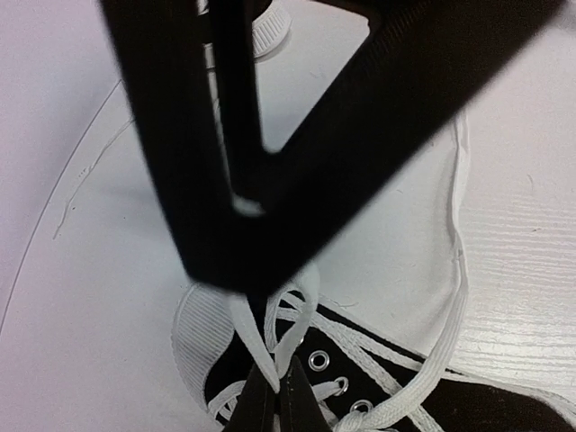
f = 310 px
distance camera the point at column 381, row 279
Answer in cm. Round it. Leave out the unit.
17
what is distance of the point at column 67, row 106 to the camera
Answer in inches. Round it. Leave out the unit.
16
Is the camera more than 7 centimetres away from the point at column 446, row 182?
Yes.
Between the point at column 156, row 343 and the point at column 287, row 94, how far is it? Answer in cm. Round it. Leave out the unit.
24
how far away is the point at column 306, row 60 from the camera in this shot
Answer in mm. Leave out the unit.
280
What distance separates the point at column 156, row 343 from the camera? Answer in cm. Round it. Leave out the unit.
20
